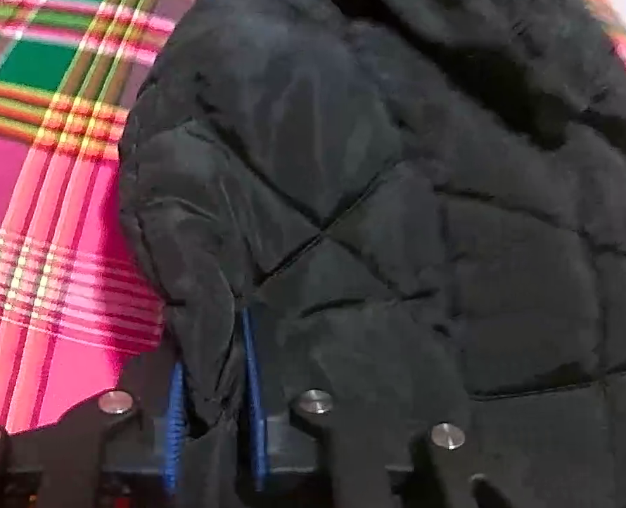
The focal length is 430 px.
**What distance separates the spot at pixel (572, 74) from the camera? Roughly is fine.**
245 mm or so.

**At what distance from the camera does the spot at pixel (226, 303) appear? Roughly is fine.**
It's about 104 mm away.

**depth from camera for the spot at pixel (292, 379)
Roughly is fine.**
It's roughly 90 mm from the lens.

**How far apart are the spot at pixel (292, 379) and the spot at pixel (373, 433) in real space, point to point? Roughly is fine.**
23 mm

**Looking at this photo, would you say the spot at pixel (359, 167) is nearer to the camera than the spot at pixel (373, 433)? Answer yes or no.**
no

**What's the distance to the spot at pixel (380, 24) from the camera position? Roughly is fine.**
214 mm.

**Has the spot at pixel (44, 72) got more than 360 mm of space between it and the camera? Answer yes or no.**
no

